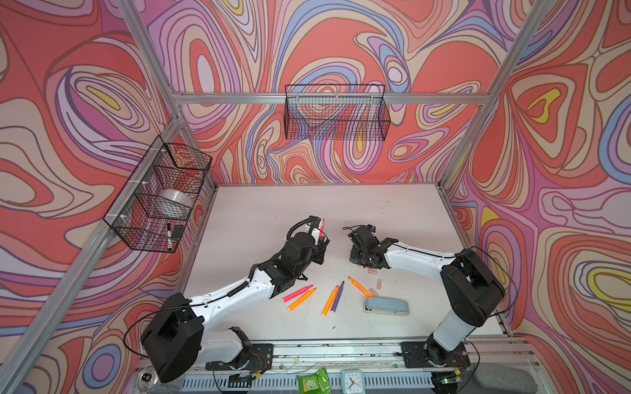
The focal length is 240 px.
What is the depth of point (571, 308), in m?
0.640
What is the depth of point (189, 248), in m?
1.045
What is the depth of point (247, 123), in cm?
103.3
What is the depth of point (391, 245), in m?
0.660
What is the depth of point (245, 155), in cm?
114.4
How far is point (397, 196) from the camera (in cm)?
122.8
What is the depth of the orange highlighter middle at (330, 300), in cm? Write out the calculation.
Real size ≈ 12.0 cm
Edge pixels: (322, 316), (337, 285)
Apparent size = √((337 − 322)² + (316 − 285)²) = 34 px
Depth = focal length × real size ÷ apparent size = 240 × 12.0 ÷ 34 = 84.7 cm
